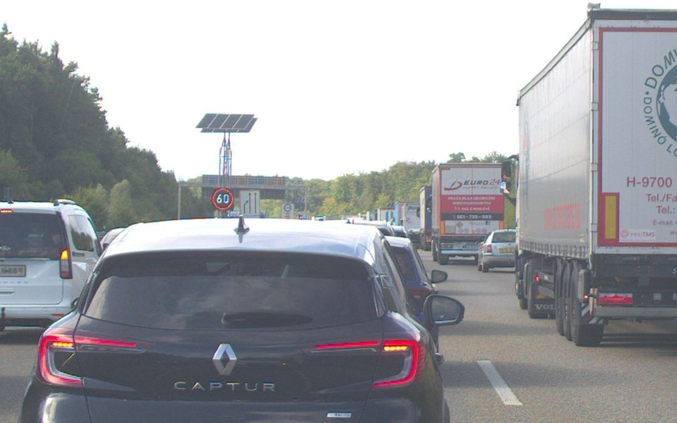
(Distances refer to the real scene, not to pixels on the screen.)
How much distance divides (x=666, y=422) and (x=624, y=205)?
7367 millimetres

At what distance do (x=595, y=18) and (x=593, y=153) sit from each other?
2.94 metres

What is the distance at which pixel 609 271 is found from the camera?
23824 millimetres

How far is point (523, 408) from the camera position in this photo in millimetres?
17772

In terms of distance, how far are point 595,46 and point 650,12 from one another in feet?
2.38

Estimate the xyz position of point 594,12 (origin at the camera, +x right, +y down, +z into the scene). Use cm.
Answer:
(290, -224, 2384)

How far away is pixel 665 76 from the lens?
2382 centimetres

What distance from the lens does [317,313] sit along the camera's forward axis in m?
8.31

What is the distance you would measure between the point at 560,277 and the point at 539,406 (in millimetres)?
16510

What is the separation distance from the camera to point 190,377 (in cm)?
802

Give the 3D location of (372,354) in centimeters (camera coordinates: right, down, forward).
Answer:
(13, 55, 807)

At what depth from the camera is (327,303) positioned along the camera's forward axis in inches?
322

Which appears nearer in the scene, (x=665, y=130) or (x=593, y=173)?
(x=665, y=130)

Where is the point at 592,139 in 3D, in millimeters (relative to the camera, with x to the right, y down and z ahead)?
(3187, -902, 26428)

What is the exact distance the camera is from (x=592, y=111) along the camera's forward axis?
2639cm

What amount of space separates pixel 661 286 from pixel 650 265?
0.94ft

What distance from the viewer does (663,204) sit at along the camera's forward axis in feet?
78.1

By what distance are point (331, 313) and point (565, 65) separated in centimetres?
2341

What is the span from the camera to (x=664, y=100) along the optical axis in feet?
78.2
